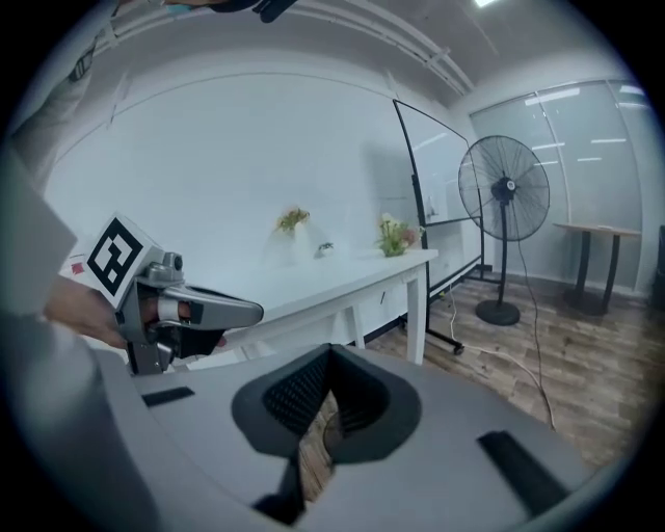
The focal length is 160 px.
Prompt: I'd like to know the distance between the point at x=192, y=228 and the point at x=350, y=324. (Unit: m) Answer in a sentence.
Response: The straight-line distance between the point at x=192, y=228 and the point at x=350, y=324 is 1.148 m.

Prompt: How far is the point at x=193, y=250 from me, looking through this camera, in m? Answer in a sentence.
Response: From the viewpoint of this photo, the point at x=193, y=250 is 0.659 m away.

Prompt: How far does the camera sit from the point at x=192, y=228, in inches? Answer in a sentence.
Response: The z-distance from the camera to the point at x=192, y=228 is 25.4 in.

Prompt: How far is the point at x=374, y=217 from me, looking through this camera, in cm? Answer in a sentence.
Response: The z-distance from the camera to the point at x=374, y=217 is 107.7 cm.

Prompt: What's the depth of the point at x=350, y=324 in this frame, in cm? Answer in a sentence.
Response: The depth of the point at x=350, y=324 is 109.2 cm.

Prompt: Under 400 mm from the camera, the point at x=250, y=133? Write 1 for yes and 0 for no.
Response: 0

